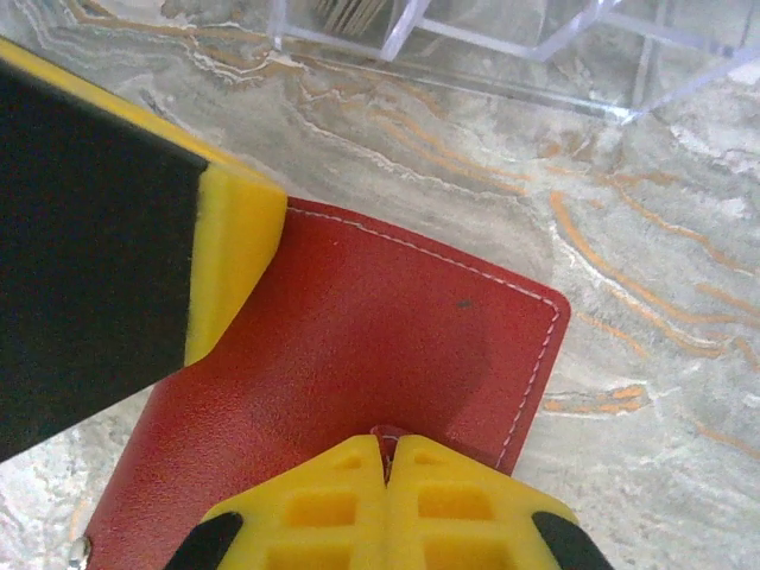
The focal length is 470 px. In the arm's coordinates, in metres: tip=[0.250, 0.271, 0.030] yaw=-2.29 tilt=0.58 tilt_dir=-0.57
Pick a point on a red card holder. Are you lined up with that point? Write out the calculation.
Red card holder: at (373, 325)
Spot straight below the gripper: (393, 443)
Gap right in the picture ≈ -0.003 m
Gap up in the picture ≈ 0.028 m
Picture right, in the arm's axes = (cos(yaw), sin(yaw)) = (cos(-2.29), sin(-2.29)) = (-0.659, -0.752)
Picture up, in the arm's axes = (-sin(yaw), cos(yaw)) = (0.752, -0.659)
Move = gap right × picture right + gap up × picture up = -0.003 × (-0.659, -0.752) + 0.028 × (0.752, -0.659) = (0.023, -0.016) m
Target = tip + move = (0.250, 0.271) + (0.023, -0.016) = (0.273, 0.255) m
Distance to move = √(0.023² + (-0.016)²) = 0.028 m
Lined up (within 0.02 m)? 0.028 ≥ 0.02, so no
